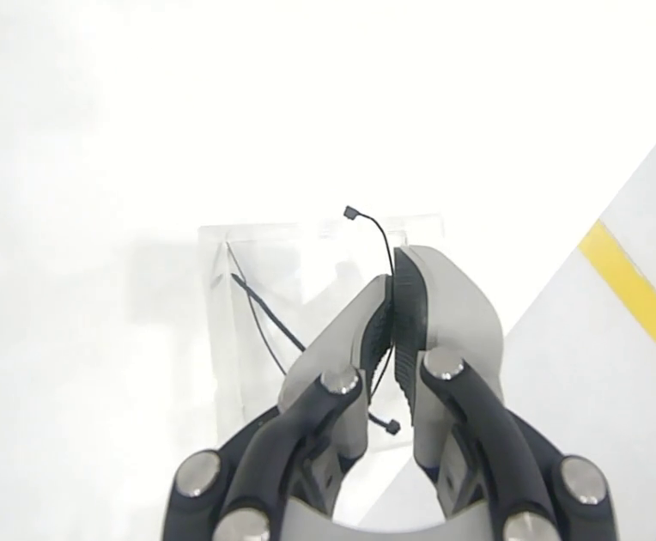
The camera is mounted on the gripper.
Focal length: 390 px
[INFO] the white counter seen at column 66, row 62 depth from viewpoint: 18.2 cm
[INFO] the surface at column 92, row 325 camera range: 18.2 cm
[INFO] the surface at column 625, row 525 range from camera: 90.9 cm
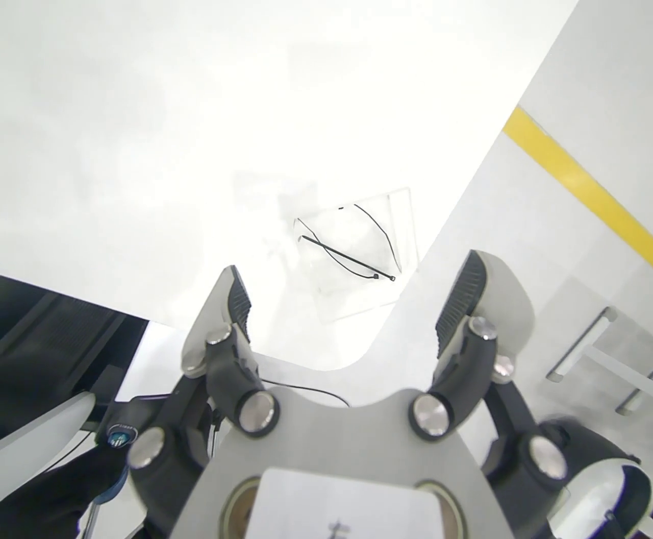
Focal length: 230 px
[INFO] the surface at column 311, row 261 depth from viewpoint: 21.9 cm
[INFO] the surface at column 246, row 393 camera range: 6.5 cm
[INFO] the surface at column 477, row 429 range from camera: 131.0 cm
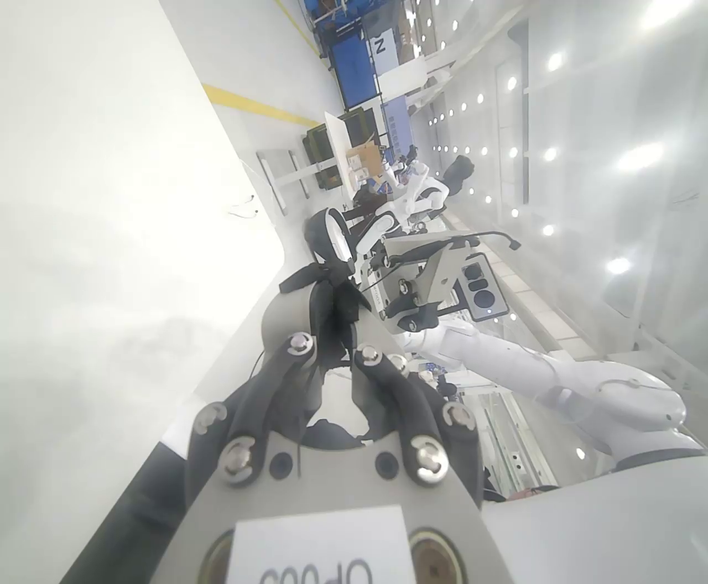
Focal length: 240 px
[INFO] the surface at column 272, row 219 depth from viewpoint: 186.5 cm
[INFO] the surface at column 340, row 217 camera range: 254.9 cm
[INFO] the surface at column 249, row 134 range from camera: 179.9 cm
